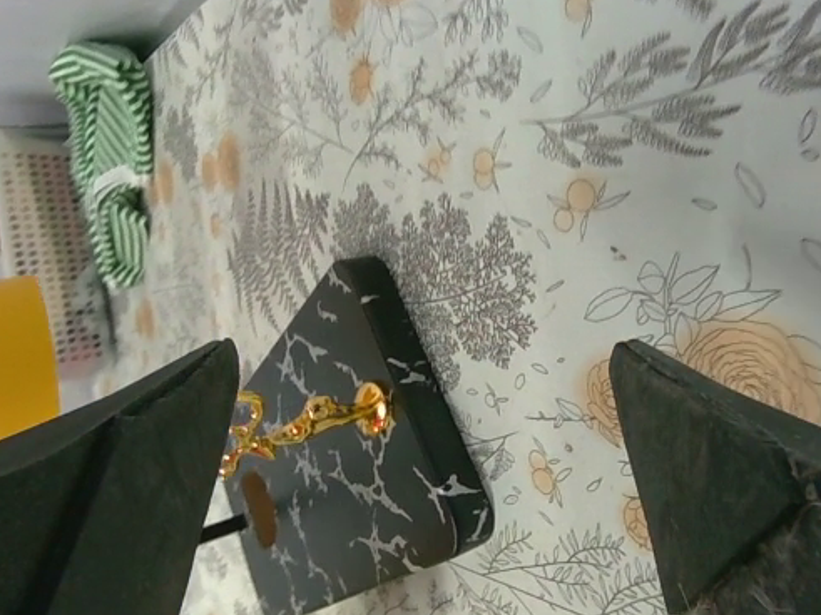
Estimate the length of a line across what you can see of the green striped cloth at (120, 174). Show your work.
True span ≈ 21.9 cm
Edges: (91, 42), (142, 274)
Span in the image = √((142 - 91)² + (274 - 42)²) = 238 px
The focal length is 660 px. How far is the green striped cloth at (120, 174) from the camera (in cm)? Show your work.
Distance from the camera = focal length × true span / span in the image = 660 × 21.9 / 238 = 60.7 cm
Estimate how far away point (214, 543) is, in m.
0.57
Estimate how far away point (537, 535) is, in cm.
24.7
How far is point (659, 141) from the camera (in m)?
0.19
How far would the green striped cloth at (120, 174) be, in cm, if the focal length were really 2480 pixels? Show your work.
Distance from the camera = focal length × true span / span in the image = 2480 × 21.9 / 238 = 228.2 cm
